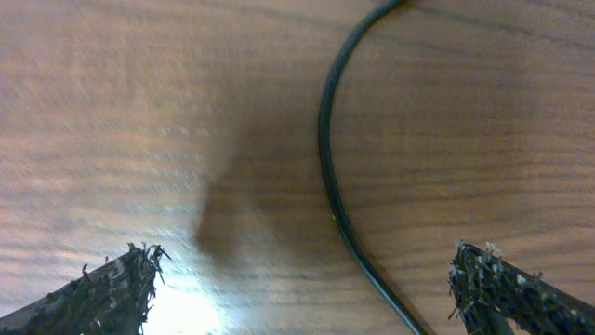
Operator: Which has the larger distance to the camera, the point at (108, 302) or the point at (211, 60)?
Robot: the point at (211, 60)
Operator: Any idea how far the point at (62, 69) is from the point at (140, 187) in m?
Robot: 0.059 m
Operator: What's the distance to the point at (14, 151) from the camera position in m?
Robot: 0.122 m
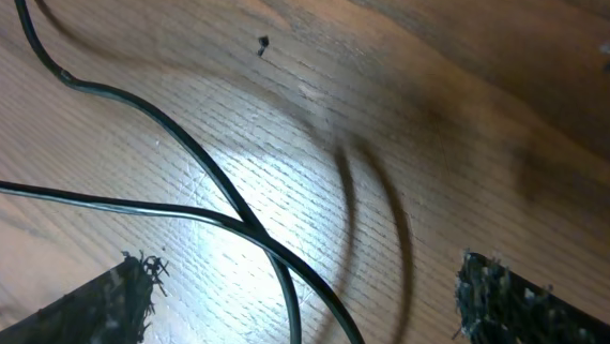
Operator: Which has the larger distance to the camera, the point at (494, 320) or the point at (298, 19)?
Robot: the point at (298, 19)
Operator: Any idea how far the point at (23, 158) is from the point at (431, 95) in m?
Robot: 0.227 m
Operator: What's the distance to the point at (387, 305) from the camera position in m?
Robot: 0.152 m
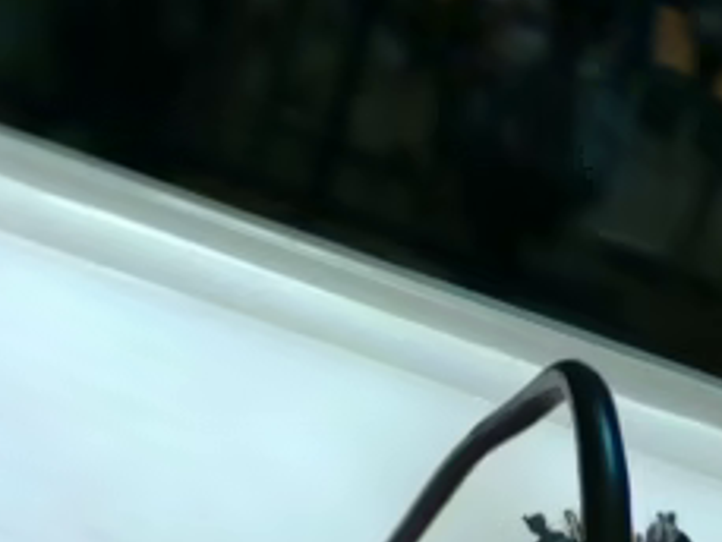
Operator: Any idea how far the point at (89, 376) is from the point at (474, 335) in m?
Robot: 0.197 m
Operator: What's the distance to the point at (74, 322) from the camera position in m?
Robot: 0.551 m
